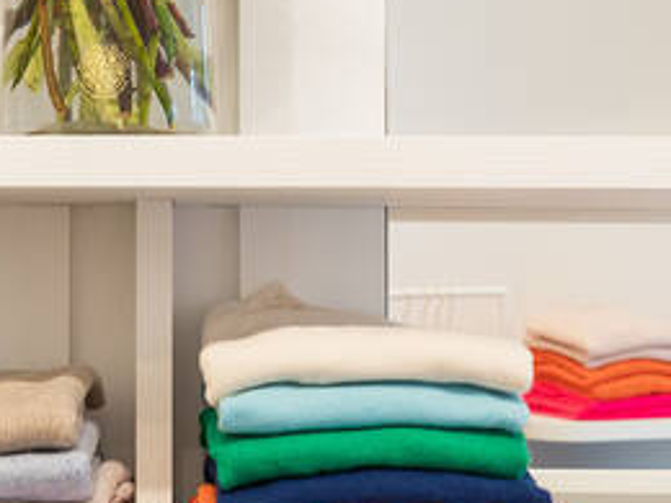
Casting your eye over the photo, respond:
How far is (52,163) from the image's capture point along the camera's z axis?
0.74 m

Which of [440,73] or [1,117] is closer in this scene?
[1,117]

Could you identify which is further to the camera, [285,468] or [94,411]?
[94,411]

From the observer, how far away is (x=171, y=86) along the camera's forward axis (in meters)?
0.81

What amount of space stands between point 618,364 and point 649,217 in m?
0.16

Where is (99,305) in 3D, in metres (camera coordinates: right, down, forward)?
(-0.20, 0.05, 0.99)

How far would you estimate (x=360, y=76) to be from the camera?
1.03m

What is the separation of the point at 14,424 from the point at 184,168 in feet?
0.67

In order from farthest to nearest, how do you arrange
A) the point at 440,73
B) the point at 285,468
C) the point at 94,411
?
the point at 440,73 → the point at 94,411 → the point at 285,468

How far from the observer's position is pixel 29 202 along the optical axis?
0.96m

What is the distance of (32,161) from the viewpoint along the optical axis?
74 centimetres

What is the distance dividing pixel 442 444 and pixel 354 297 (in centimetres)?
26

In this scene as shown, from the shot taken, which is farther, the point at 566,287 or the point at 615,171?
the point at 566,287

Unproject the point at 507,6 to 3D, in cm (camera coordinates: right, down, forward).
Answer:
(21, -31, 153)

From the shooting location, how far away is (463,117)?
1.50 m

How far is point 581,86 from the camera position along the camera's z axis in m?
1.52

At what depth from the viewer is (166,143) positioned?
761 millimetres

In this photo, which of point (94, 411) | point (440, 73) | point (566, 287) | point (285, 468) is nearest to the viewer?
point (285, 468)

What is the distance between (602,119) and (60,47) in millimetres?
932

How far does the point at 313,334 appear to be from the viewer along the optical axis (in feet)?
2.65

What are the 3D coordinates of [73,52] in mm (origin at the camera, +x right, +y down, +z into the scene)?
(-182, -139, 799)

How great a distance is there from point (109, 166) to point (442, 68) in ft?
2.57

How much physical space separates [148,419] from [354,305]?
0.76 feet
